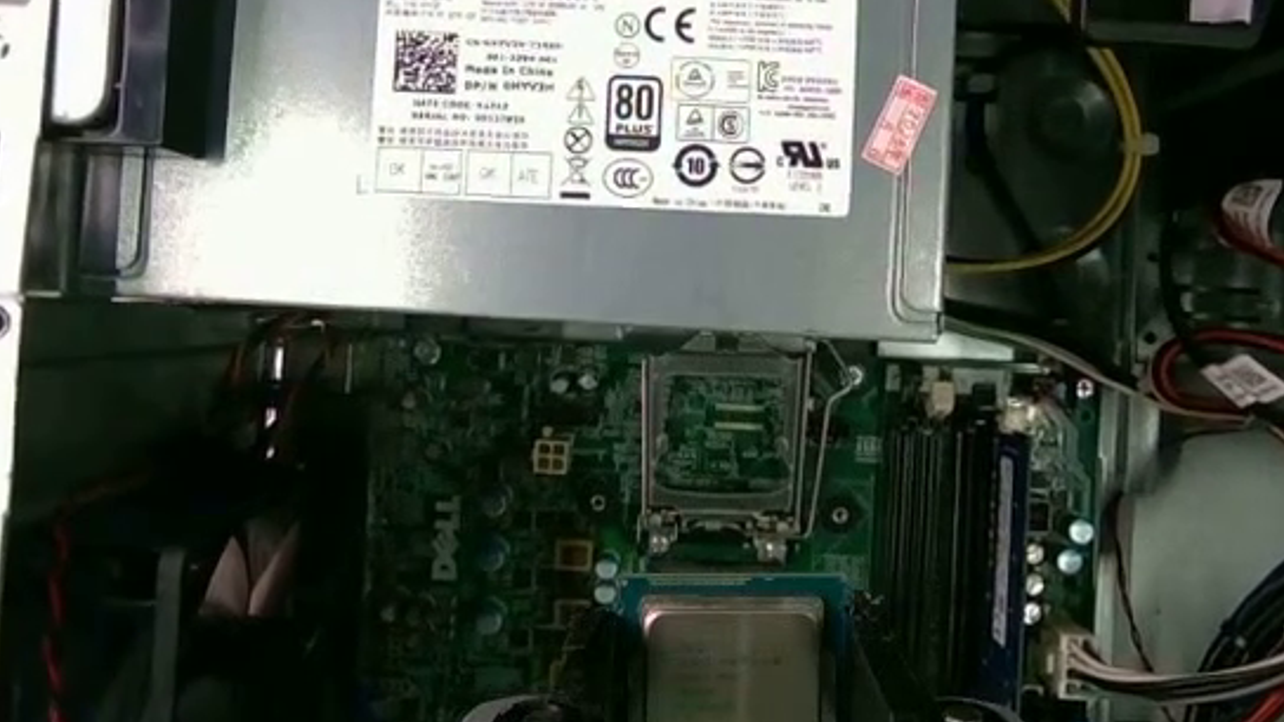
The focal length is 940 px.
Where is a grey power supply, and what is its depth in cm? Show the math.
Location: (588, 57)
Edges: (234, 56), (950, 97)
Apparent size = sqrt((950 - 234)^2 + (97 - 56)^2) = 717 px
Real size: about 11.7 cm
Depth = focal length * real size / apparent size = 940 * 11.7 / 717 = 15.3 cm
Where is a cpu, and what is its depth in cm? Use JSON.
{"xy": [732, 690], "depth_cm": 14.9}
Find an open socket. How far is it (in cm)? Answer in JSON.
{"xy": [725, 442], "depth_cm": 29.2}
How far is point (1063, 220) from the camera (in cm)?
30.6
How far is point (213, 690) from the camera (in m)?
0.17
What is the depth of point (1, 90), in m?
0.14
